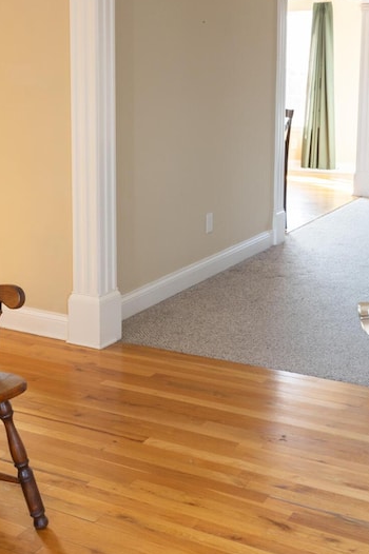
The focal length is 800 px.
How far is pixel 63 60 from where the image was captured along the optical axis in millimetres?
3772

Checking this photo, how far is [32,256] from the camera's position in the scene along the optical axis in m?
4.10

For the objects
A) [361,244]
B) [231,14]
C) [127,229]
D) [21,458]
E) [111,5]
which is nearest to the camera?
[21,458]

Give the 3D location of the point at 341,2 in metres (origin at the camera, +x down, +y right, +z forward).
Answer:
(-3.56, 2.04, 10.10)

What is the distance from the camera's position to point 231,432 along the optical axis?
3134 millimetres

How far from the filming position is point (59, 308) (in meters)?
4.10

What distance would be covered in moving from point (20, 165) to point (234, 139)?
6.09 ft

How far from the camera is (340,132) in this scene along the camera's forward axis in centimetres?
1025

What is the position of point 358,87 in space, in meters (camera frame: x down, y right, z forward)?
(-2.17, 2.01, 9.04)

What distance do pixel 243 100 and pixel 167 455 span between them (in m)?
3.15

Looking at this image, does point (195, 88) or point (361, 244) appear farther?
point (361, 244)

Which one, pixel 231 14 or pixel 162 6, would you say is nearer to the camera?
pixel 162 6

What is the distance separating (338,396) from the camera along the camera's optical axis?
3477 millimetres

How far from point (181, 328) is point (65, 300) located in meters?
0.64

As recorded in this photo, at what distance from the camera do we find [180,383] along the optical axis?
3.58 meters

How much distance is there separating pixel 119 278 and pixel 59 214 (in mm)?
543

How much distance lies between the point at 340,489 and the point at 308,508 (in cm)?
17

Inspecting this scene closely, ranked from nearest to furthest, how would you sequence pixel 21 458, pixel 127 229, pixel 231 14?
pixel 21 458, pixel 127 229, pixel 231 14

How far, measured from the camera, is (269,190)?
609 centimetres

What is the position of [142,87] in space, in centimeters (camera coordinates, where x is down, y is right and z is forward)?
(-103, -23, 427)

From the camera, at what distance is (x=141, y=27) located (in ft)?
13.7

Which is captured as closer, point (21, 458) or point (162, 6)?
point (21, 458)

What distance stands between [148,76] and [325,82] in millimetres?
5947
